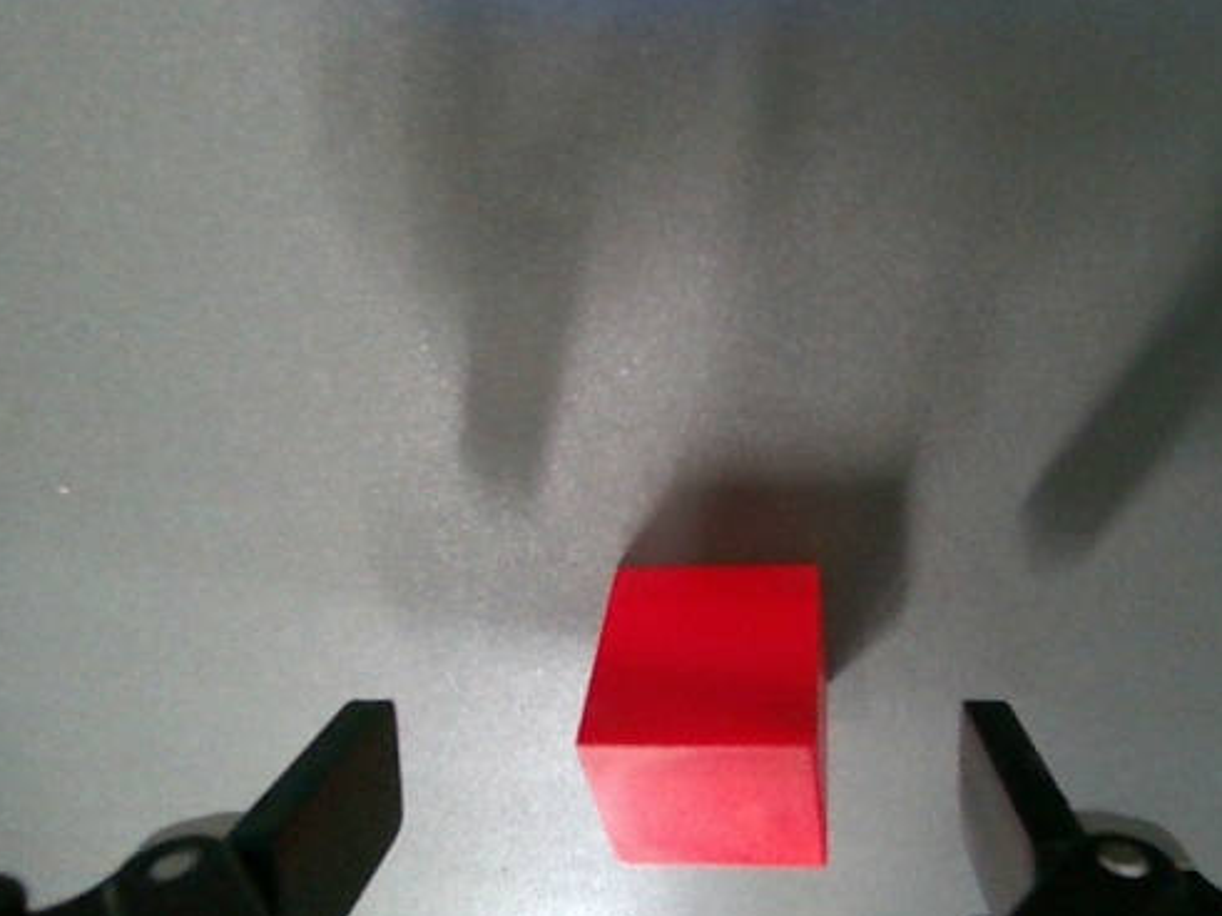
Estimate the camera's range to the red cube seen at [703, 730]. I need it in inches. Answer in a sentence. From where the picture was taken, the red cube seen at [703, 730] is about 5.4 in away.
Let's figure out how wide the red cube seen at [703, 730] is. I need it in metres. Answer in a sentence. For the red cube seen at [703, 730], the width is 0.035 m.
